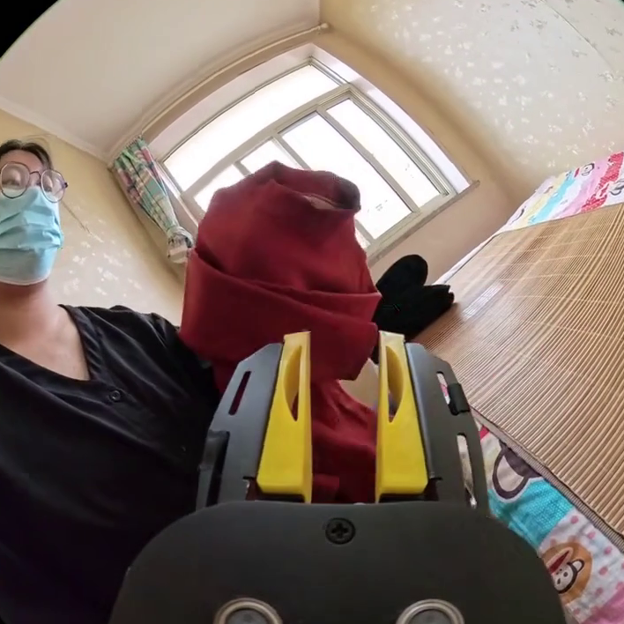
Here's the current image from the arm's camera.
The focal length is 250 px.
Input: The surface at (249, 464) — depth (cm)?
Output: 6.1 centimeters
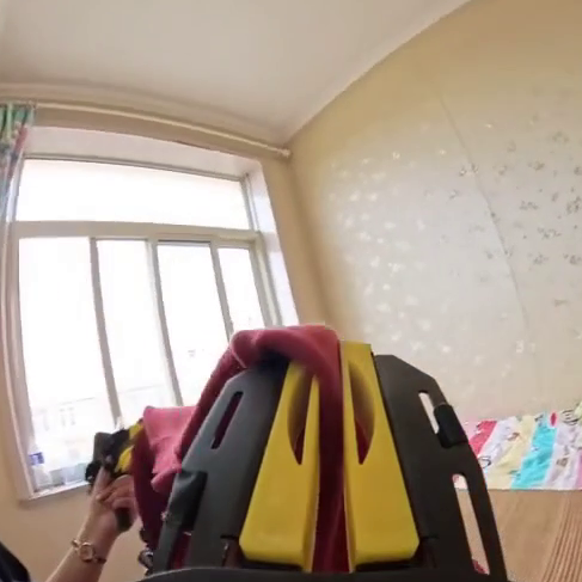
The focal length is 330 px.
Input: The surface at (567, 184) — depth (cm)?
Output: 131.5 centimeters
